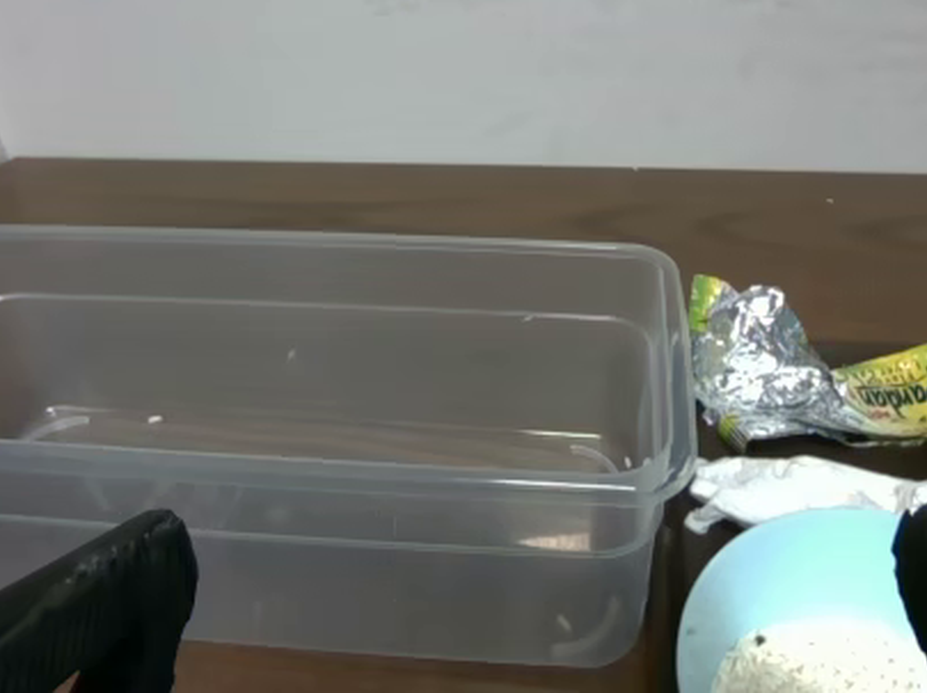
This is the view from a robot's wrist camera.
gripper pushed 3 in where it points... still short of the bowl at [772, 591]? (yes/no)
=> Yes
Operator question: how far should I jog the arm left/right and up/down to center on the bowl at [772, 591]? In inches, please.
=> right: 2.9, then down: 4.9
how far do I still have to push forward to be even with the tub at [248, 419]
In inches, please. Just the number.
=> 8.7
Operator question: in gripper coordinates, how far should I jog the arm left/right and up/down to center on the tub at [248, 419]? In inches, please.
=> left: 5.7, then down: 5.7
